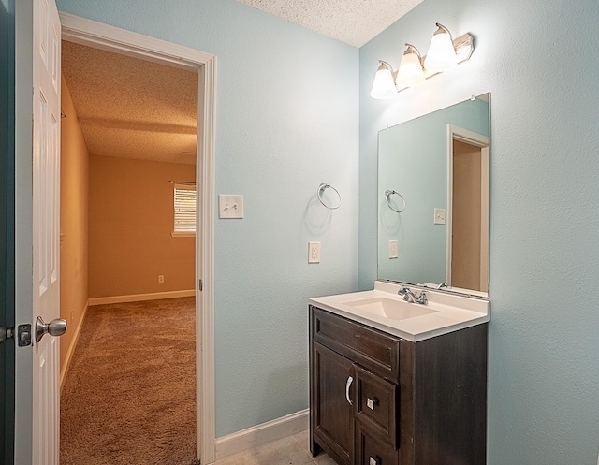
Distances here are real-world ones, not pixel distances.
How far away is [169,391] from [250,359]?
42.1 inches

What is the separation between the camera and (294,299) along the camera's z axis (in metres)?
1.97

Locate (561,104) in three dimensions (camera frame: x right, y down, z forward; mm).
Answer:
(966, -474, 1228)

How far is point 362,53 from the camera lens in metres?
2.16

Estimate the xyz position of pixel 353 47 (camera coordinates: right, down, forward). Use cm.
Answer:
(35, -121, 217)

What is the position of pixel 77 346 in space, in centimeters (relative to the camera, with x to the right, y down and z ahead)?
(-227, 117, 340)

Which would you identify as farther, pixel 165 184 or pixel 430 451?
pixel 165 184

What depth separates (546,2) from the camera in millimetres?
1269

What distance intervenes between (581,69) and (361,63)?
128cm

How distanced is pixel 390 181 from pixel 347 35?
0.94 meters

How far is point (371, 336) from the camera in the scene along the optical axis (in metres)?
1.36

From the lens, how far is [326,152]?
207 centimetres

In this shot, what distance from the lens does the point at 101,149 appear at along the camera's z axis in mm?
4867

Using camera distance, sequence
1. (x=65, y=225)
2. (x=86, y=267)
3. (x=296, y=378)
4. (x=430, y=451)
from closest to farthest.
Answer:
(x=430, y=451)
(x=296, y=378)
(x=65, y=225)
(x=86, y=267)

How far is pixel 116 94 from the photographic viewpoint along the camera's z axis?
289 centimetres

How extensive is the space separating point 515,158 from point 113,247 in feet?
18.2

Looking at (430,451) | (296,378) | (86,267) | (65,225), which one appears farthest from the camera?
(86,267)

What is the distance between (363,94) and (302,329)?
154cm

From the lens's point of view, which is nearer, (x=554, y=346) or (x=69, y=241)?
(x=554, y=346)

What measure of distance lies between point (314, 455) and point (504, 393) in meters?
0.98

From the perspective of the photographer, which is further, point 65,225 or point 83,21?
point 65,225

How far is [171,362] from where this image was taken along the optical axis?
119 inches

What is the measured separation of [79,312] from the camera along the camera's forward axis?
380cm
